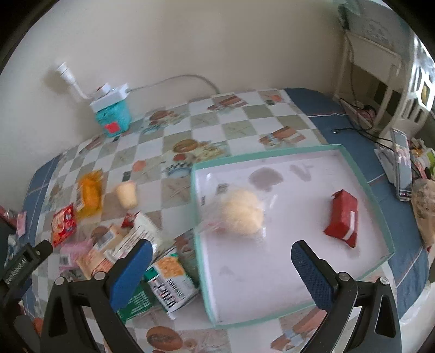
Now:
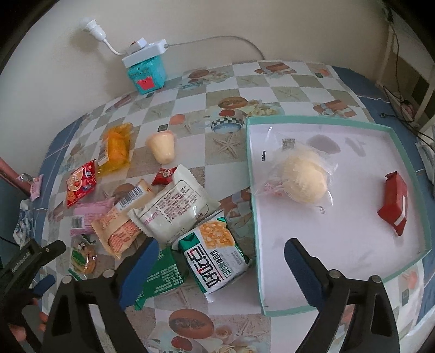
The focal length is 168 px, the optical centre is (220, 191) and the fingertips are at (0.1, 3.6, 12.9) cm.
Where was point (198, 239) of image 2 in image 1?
[157, 271]
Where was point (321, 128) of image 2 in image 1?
[264, 161]
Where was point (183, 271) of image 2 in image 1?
[151, 296]
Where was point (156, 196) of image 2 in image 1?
[123, 239]
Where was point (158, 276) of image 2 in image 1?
[132, 300]
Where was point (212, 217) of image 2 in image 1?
[167, 253]
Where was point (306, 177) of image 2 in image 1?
[236, 217]
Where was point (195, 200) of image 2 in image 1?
[153, 241]
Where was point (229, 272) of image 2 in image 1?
[183, 295]
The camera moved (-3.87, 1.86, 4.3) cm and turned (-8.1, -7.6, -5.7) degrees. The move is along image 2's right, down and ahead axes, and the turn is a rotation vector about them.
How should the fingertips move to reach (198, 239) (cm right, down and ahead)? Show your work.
In image 1: (157, 271)
Lens distortion: too large to triangulate
Estimated depth ≈ 15.3 cm
Right of the camera ≈ -2.0 cm
Down from the camera ≈ 4.6 cm
From the fingertips = (right, down, depth) - fingertips = (-2.0, 4.6, 15.3) - (0.1, 3.6, 12.9) = (-2.1, 1.0, 2.4) cm
Between the fingers? no
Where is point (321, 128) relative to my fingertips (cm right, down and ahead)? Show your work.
In image 1: (264, 161)
Lens distortion: too large to triangulate
Estimated depth ≈ 20.7 cm
Right of the camera ≈ 15.3 cm
Down from the camera ≈ -9.6 cm
From the fingertips = (right, down, depth) - fingertips = (15.3, -9.6, 20.7) - (0.1, 3.6, 12.9) = (15.2, -13.2, 7.8) cm
Between the fingers? no
